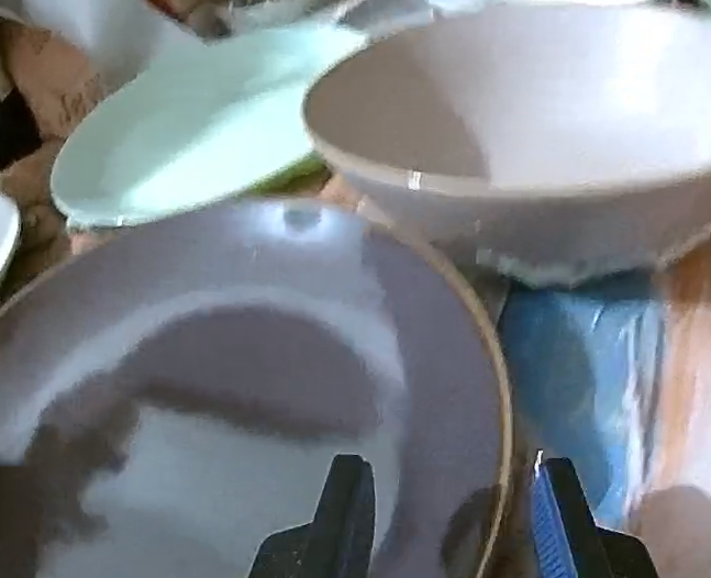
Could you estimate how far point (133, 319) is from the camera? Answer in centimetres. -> 22.0
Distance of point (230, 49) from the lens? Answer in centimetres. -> 39.5
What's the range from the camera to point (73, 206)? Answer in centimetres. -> 31.1
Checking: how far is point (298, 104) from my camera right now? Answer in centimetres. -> 34.4
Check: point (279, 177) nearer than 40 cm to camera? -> Yes.
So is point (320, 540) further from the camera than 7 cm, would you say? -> Yes.
